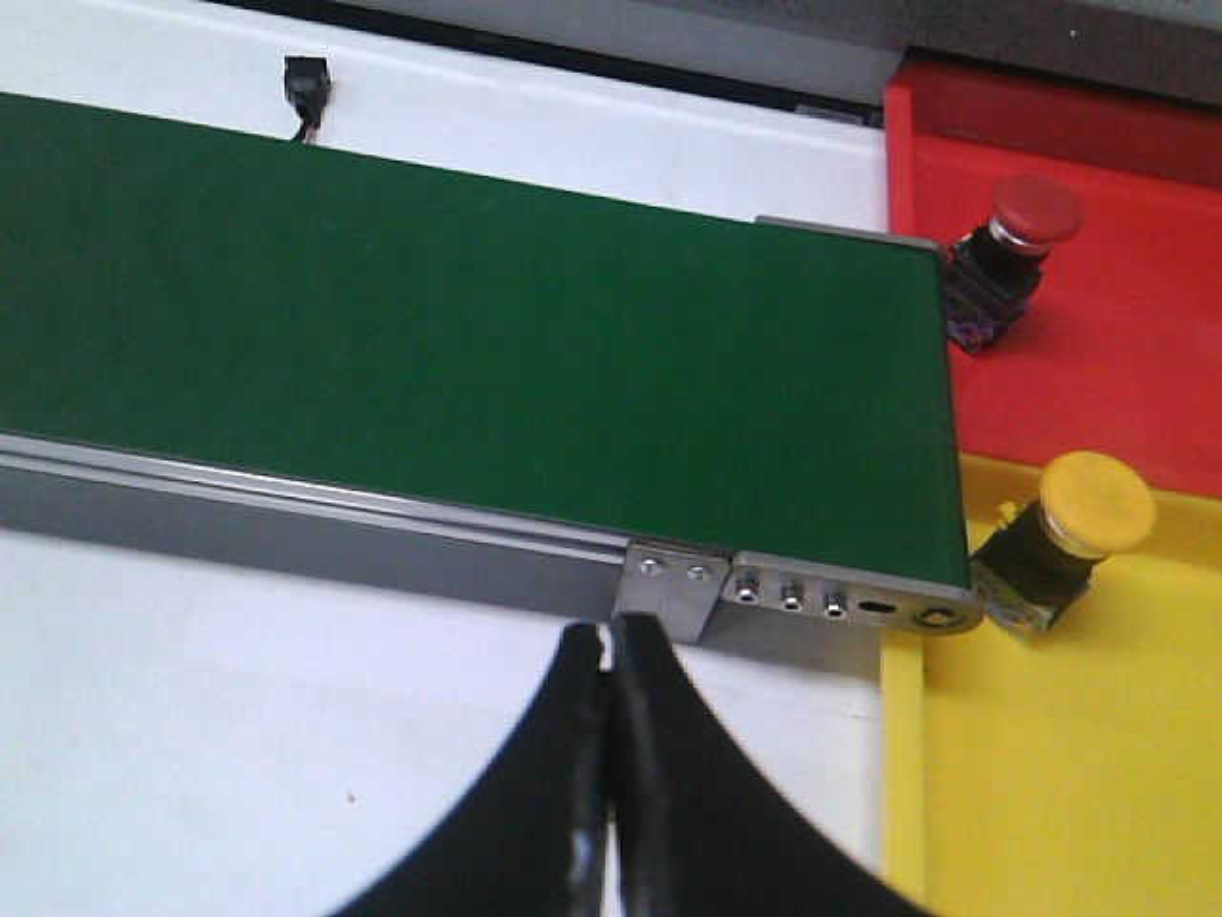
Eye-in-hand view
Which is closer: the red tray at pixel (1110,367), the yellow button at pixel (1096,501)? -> Pretty sure it's the yellow button.
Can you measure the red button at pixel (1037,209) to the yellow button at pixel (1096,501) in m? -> Just about 0.137 m.
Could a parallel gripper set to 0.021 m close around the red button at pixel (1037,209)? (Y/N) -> N
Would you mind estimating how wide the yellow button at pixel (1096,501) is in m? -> 0.037 m wide.
